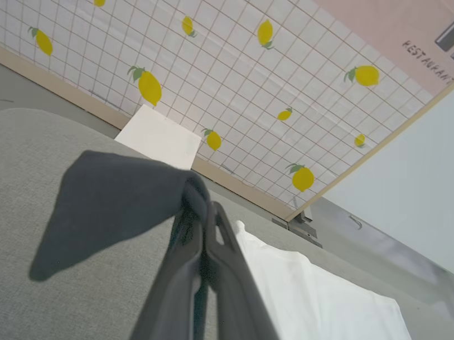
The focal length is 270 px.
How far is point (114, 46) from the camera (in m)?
0.77
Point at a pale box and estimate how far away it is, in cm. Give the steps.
Position in the image: (159, 136)
Edge pixels: (129, 121), (195, 155)
Apparent span = sqrt((195 - 129)^2 + (155 - 121)^2) = 74 px
Real span ≈ 22.2 cm
Distance = focal length * real span / apparent span = 270 * 22.2 / 74 = 81.0 cm
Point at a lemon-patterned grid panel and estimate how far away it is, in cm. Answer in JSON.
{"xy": [227, 72], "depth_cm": 75.6}
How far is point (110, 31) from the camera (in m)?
0.74
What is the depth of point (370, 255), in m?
1.22
